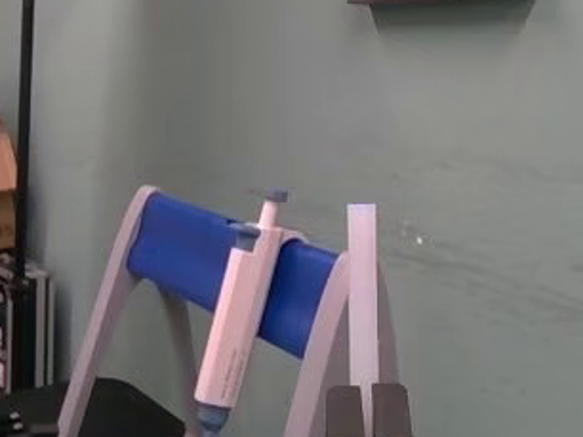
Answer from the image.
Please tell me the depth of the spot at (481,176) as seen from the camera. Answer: 32.7 inches.
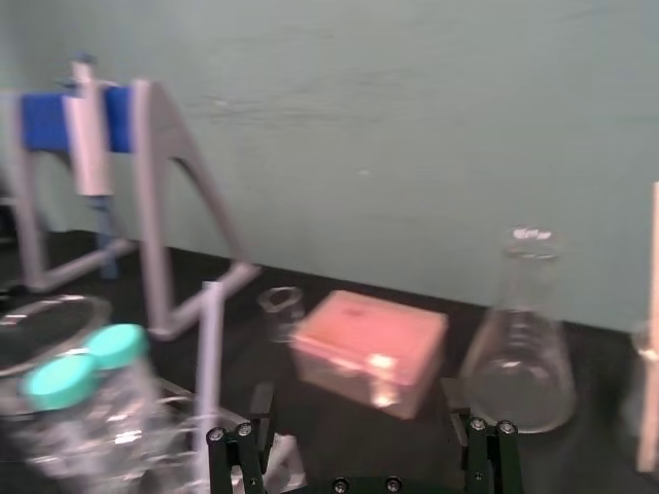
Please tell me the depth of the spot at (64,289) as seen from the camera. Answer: 23.9 inches.
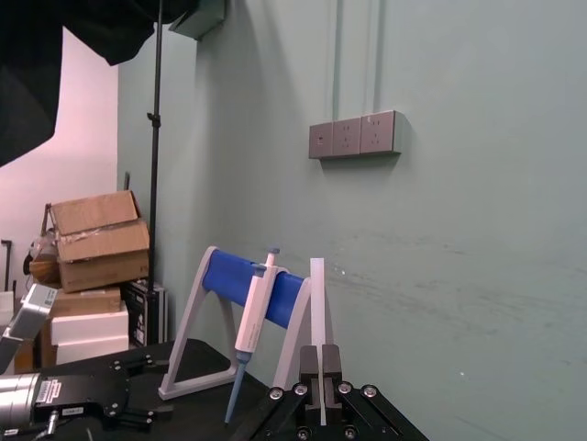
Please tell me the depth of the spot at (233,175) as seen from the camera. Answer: 50.8 inches.
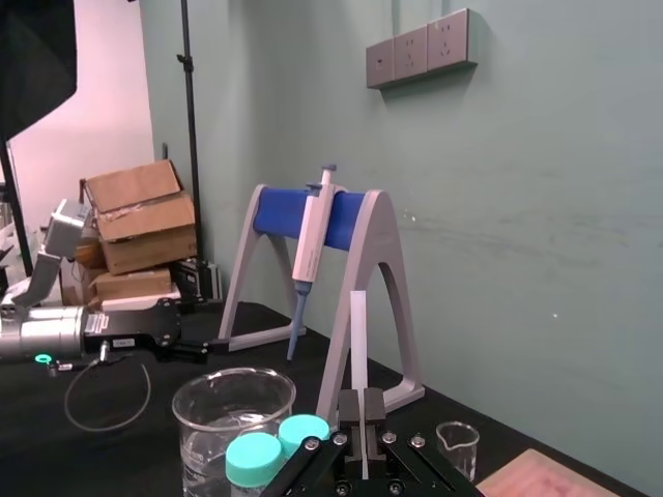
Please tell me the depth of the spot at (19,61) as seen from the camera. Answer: 42.8 inches.
